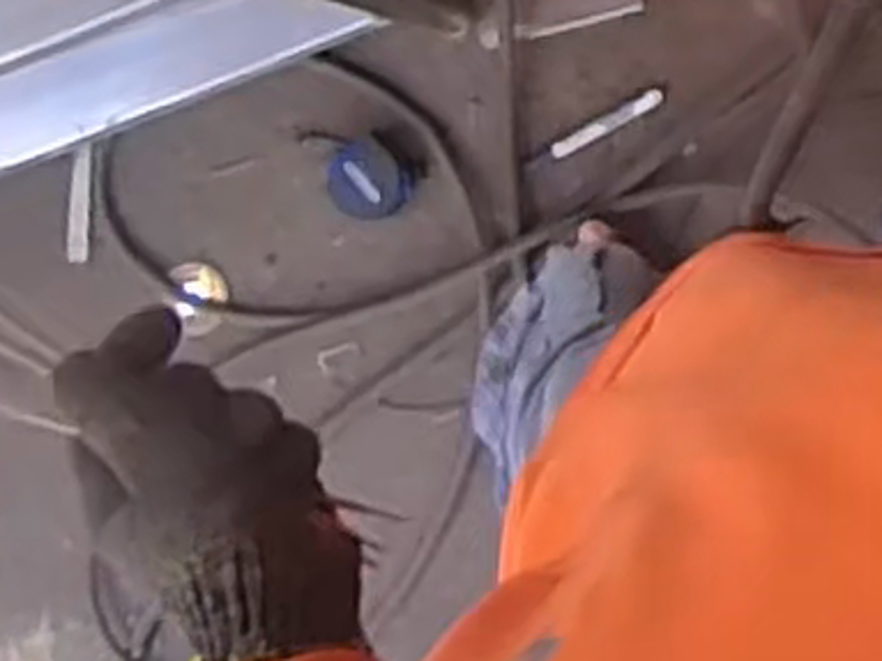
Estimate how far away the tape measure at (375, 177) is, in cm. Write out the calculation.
Edges: (326, 177), (413, 177)
True size: about 7.8 cm
Size in the image = 413 - 326 = 87 px
Focal length: about 1550 px
Depth = focal length * true size / size in the image = 1550 * 7.8 / 87 = 139.0 cm
